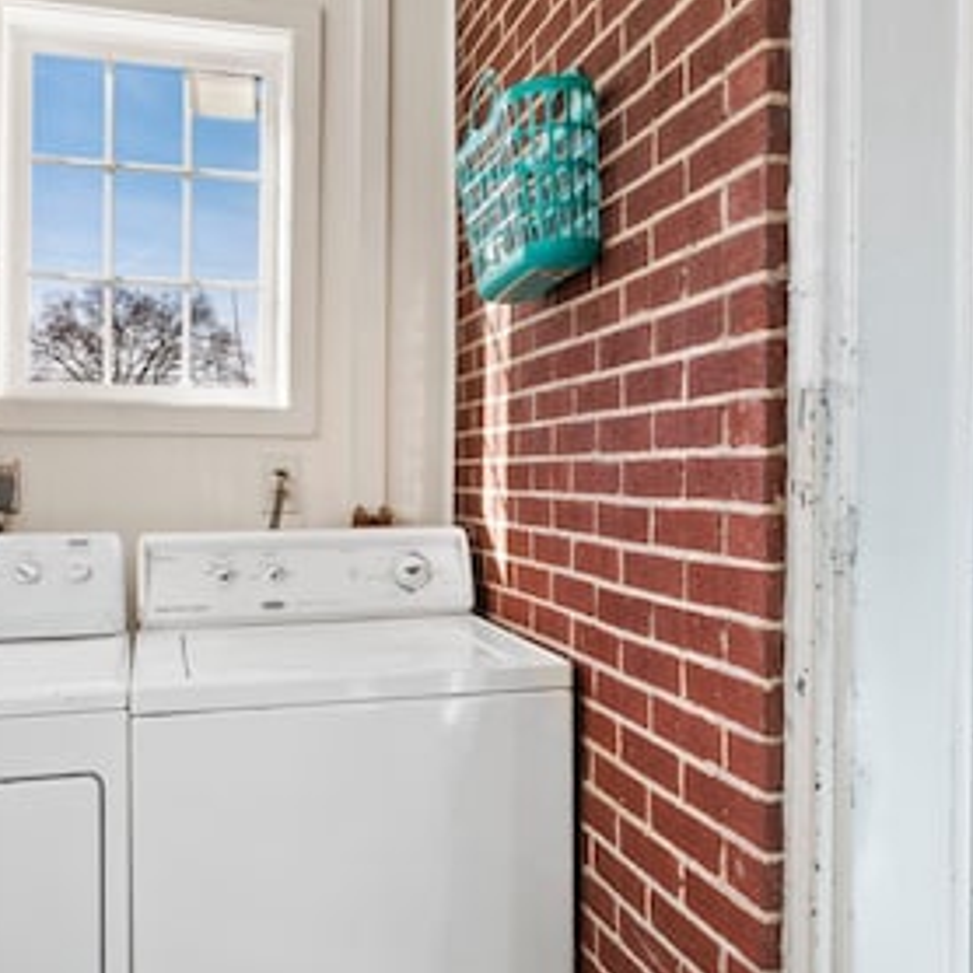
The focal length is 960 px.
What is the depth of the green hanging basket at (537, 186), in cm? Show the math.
Endpoints: (528, 76), (534, 301)
Real span ≈ 37.1 cm
Span in the image = √((534 - 528)² + (301 - 76)²) = 225 px
Depth = focal length · real span / span in the image = 960 · 37.1 / 225 = 158.3 cm
